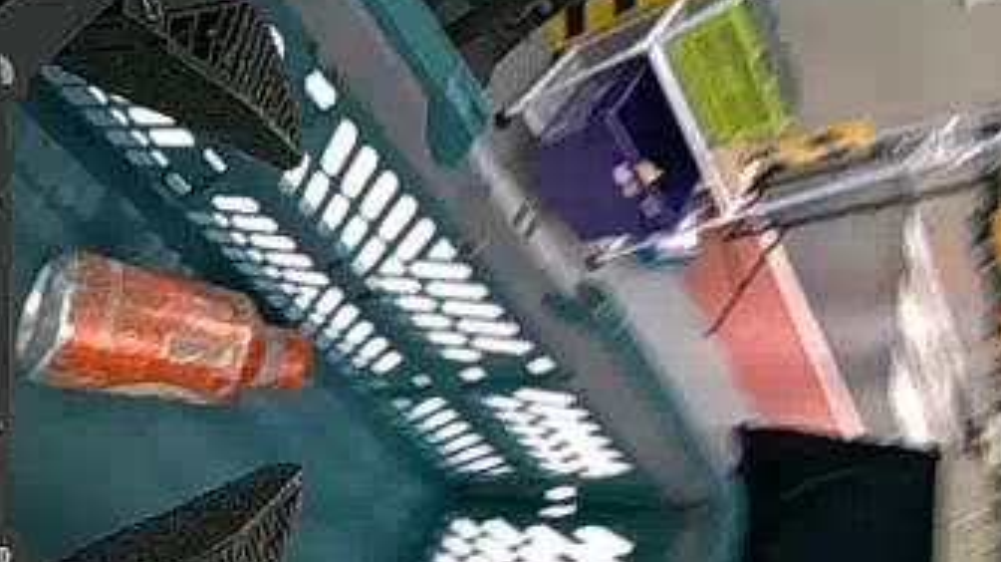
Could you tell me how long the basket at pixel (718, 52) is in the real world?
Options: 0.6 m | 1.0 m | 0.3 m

0.3 m

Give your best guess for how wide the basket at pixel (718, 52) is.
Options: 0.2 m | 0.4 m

0.2 m

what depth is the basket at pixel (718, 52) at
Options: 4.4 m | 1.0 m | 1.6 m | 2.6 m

1.6 m

